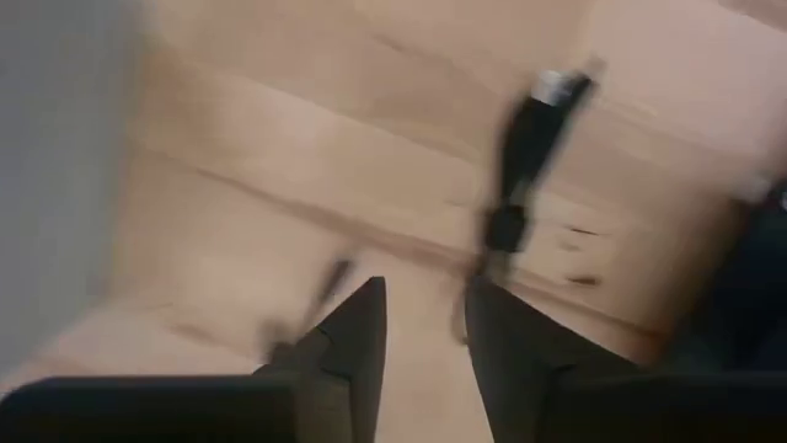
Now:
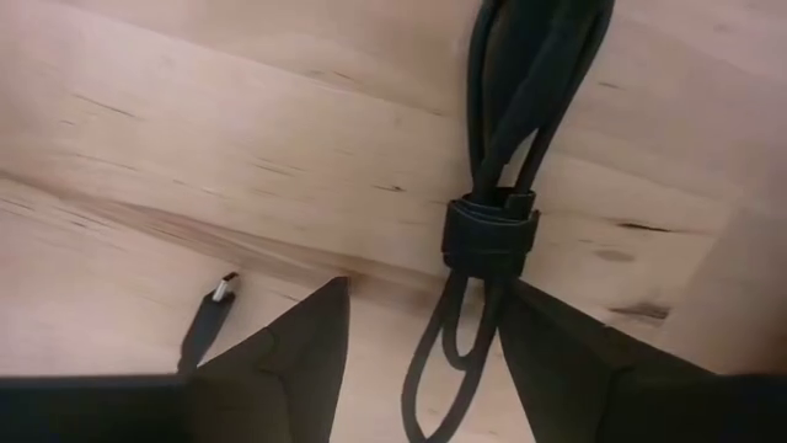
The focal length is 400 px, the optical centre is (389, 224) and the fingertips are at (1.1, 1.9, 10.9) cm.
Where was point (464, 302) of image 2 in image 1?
[487, 270]
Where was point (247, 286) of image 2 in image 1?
[361, 254]
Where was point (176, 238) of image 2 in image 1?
[324, 224]
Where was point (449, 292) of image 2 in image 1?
[483, 263]
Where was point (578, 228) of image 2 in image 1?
[550, 230]
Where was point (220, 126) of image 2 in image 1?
[360, 163]
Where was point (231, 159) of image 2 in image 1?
[364, 181]
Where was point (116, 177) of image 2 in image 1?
[291, 186]
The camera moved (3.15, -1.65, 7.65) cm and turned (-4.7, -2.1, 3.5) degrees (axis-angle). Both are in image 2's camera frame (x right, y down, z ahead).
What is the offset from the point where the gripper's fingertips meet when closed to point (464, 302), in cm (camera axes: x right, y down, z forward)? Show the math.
Same point in image 1: (487, 270)
Lens distortion: small
With the camera's turn undone = (487, 270) rotated by (4.7, 2.1, -3.5) degrees = (504, 231)
Shift in y = 231 - 302 = -71 px
Pixels from centre = 231 - 224 = 7 px
Depth = (focal length * move down - pixels from centre * move ahead) / shift = (400 * (-1.65) - 7 * 7.65) / (-71) = (-660 - 53.55) / (-71) = -713.55 / (-71) = 10.0 cm
Right of the camera = (x - centre x) * depth / focal length = (464 - 389) * 10.0 / 400 = 1.9 cm
Down from the camera = (y - centre y) * depth / focal length = (302 - 224) * 10.0 / 400 = 1.9 cm
Offset = (right, down, depth) - fingertips = (1.9, 1.9, 10.0) - (1.1, 1.9, 10.9) = (0.8, 0.0, -0.9) cm
Would the fingertips close on that exact spot? yes
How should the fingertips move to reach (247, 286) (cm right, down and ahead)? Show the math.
Same point in image 1: (361, 254)
Lens distortion: small
With the camera's turn undone = (361, 254) rotated by (4.7, 2.1, -3.5) degrees = (377, 222)
Shift in x = 377 - 247 = 130 px
Pixels from centre = 377 - 389 = -12 px
Depth = (focal length * move right - pixels from centre * move ahead) / shift = (400 * 3.15 - (-12) * 7.65) / 130 = (1260 - (-91.8)) / 130 = 1351.8 / 130 = 10.4 cm
Right of the camera = (x - centre x) * depth / focal length = (247 - 389) * 10.4 / 400 = -3.7 cm
Down from the camera = (y - centre y) * depth / focal length = (286 - 224) * 10.4 / 400 = 1.6 cm
Offset = (right, down, depth) - fingertips = (-3.7, 1.6, 10.4) - (1.1, 1.9, 10.9) = (-4.8, -0.3, -0.5) cm
Would the fingertips close on that exact spot? maybe
